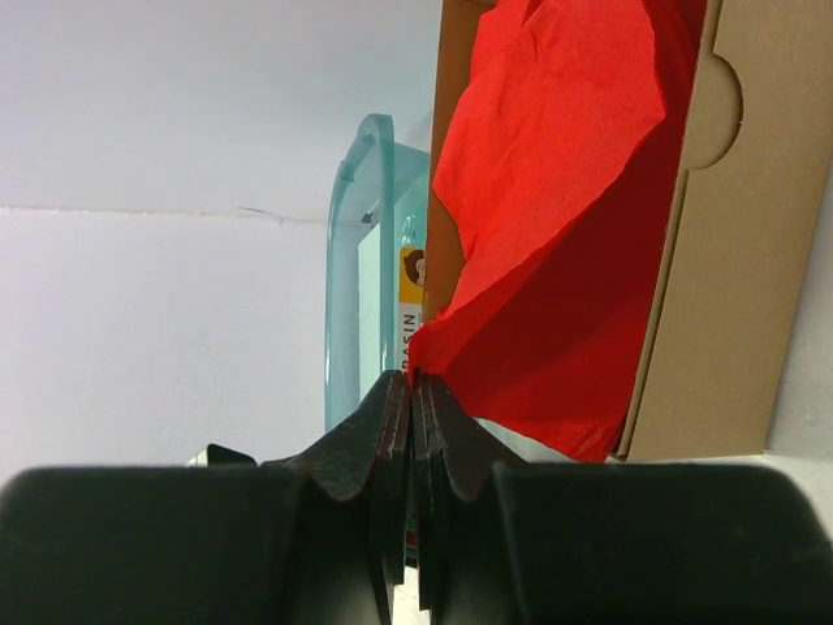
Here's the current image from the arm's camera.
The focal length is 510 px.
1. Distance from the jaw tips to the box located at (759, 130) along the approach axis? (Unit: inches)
1.9 inches
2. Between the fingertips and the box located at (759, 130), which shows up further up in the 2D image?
the box located at (759, 130)
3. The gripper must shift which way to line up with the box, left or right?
right
